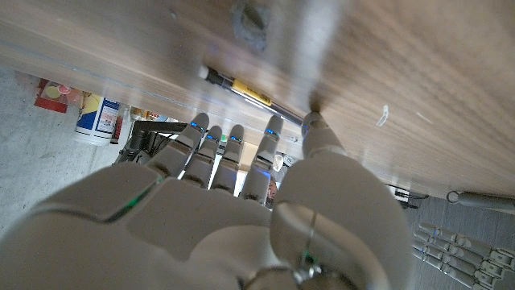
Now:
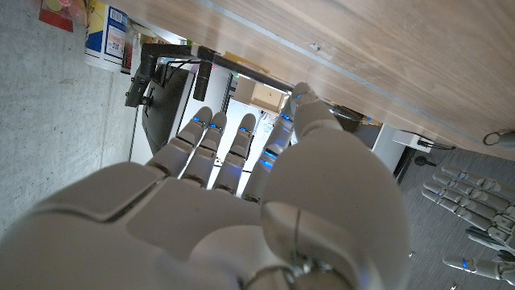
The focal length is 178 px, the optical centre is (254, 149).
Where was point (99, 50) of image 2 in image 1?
[90, 128]
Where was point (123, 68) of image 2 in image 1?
[111, 139]
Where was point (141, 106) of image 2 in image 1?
hidden
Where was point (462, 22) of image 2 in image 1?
[398, 144]
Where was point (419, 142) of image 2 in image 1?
[396, 193]
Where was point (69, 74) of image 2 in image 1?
[53, 148]
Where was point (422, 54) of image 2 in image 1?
[377, 151]
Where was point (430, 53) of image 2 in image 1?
[383, 152]
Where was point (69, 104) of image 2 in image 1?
[46, 177]
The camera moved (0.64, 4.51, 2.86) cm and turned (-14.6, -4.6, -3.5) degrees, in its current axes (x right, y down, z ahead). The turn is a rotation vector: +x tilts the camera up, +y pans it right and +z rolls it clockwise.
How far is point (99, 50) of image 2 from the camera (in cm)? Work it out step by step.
Same point in image 1: (90, 128)
Lens distortion: small, but non-square pixels can throw off triangulation
Estimated depth ≈ 60.2 cm
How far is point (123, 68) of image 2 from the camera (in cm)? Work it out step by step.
Same point in image 1: (111, 139)
Lens distortion: small, but non-square pixels can throw off triangulation
Estimated depth ≈ 81.2 cm
